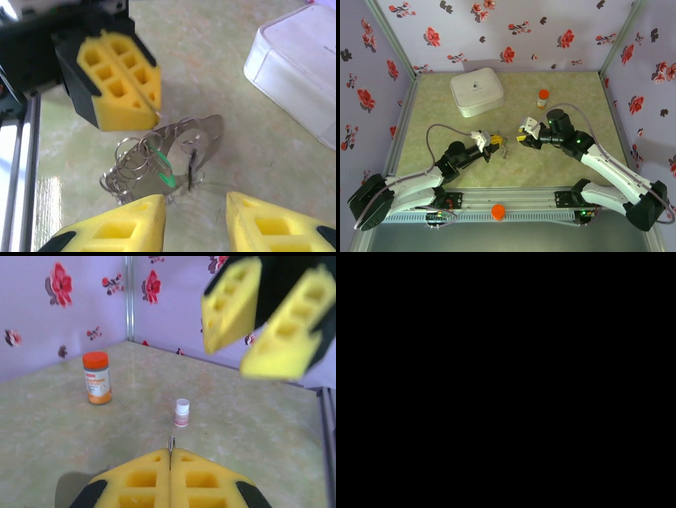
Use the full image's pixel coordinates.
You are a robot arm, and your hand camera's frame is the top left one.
The arm's lateral step to align the jaws with the white rounded case near column 320, row 78 is 0.202 metres right.
The along-axis distance from the fingertips to the white rounded case near column 320, row 78 works out to 0.284 metres.
